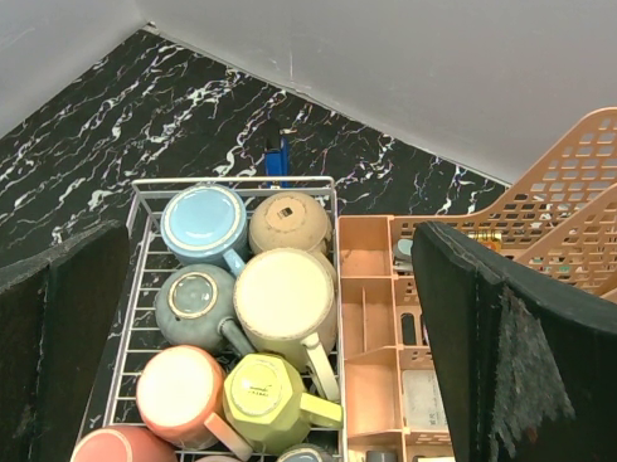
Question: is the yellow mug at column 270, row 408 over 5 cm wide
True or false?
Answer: True

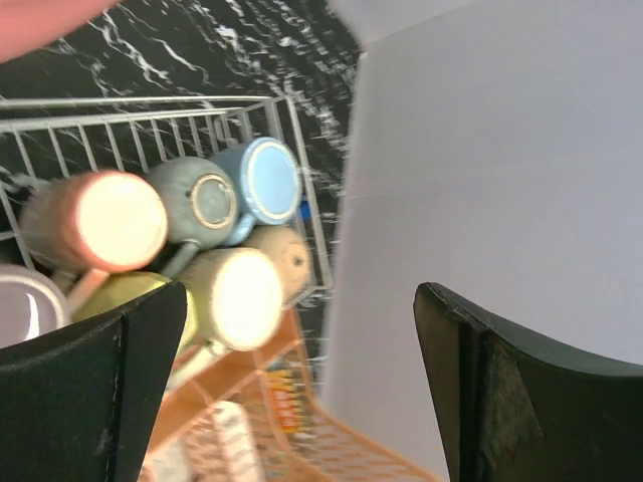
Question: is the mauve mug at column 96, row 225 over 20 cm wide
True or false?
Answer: False

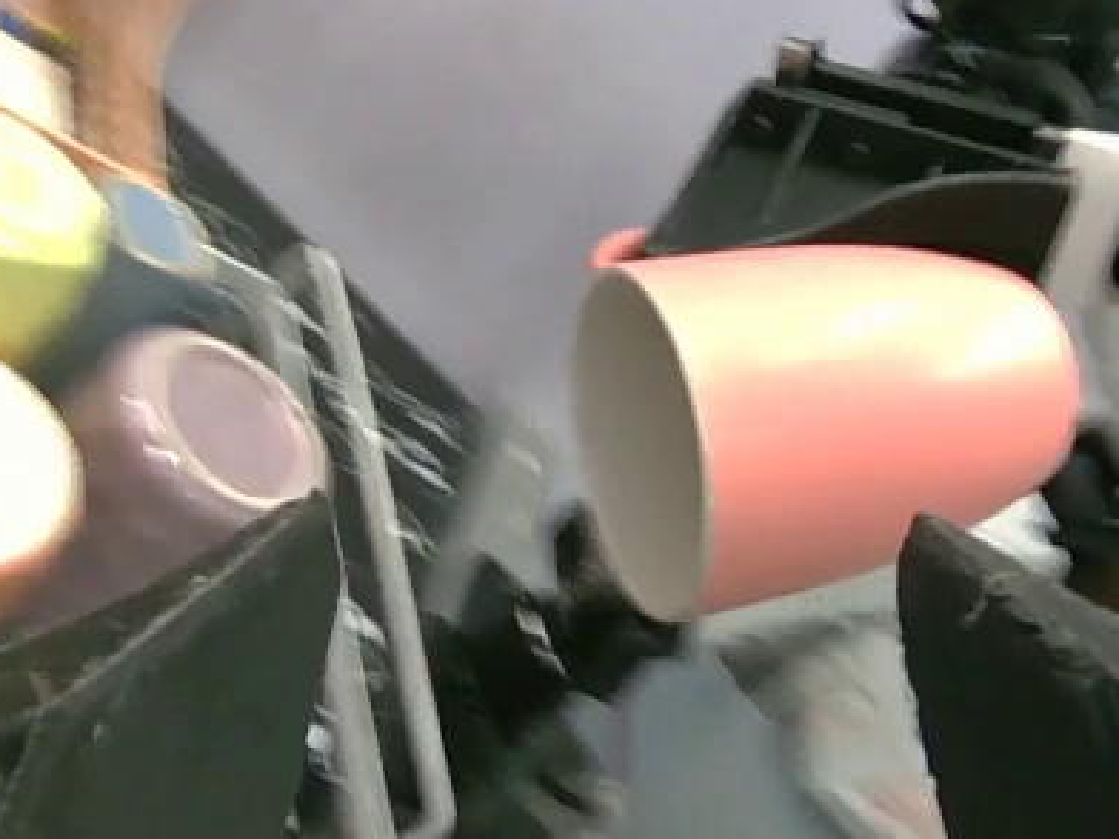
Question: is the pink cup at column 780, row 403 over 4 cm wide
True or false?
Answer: True

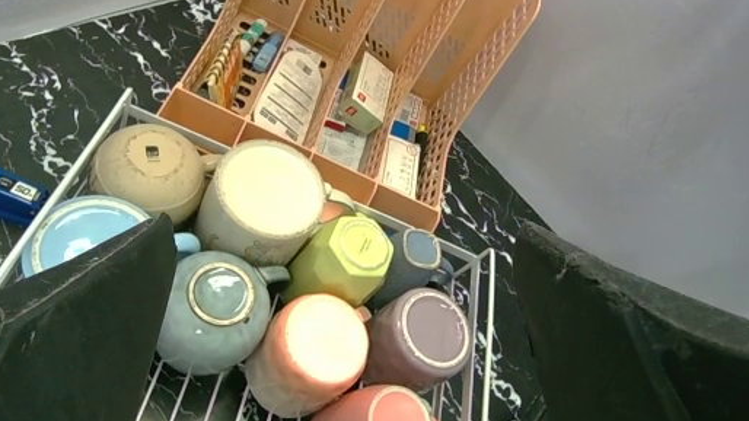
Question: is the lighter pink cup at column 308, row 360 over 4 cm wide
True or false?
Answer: True

